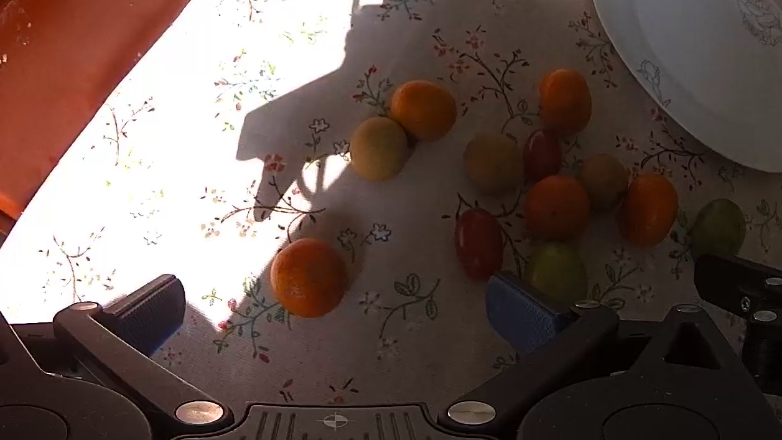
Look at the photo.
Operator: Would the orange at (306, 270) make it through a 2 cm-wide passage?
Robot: no
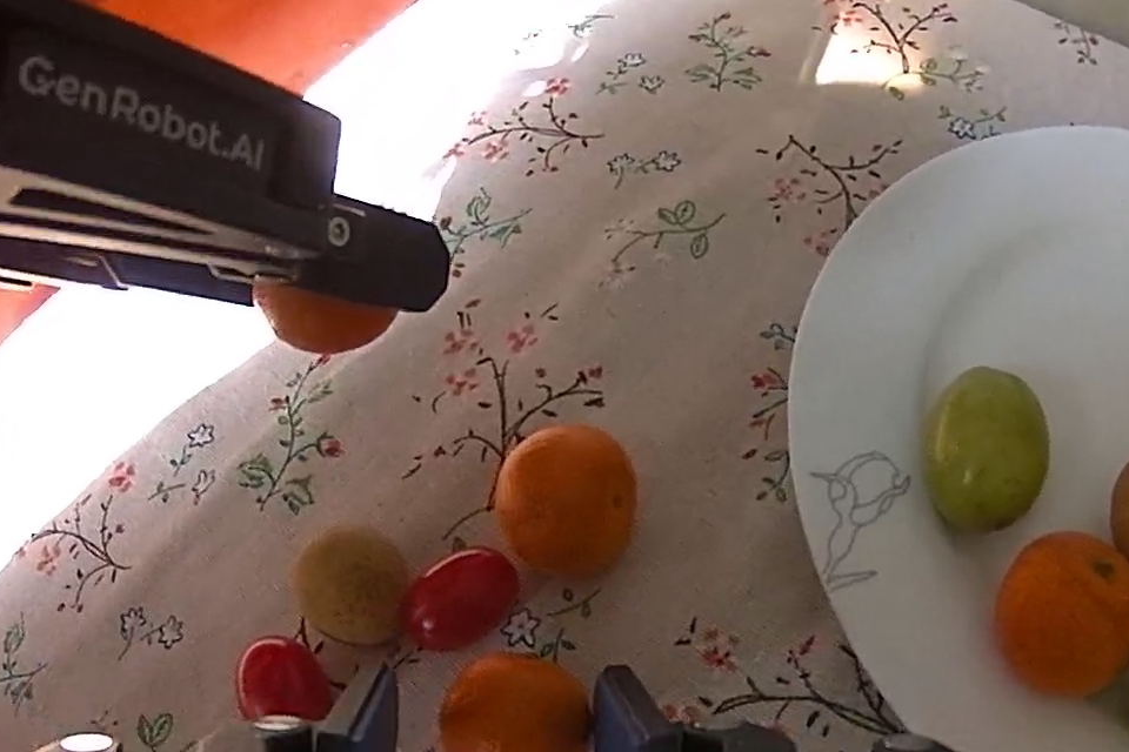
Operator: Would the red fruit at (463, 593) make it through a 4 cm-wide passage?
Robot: yes
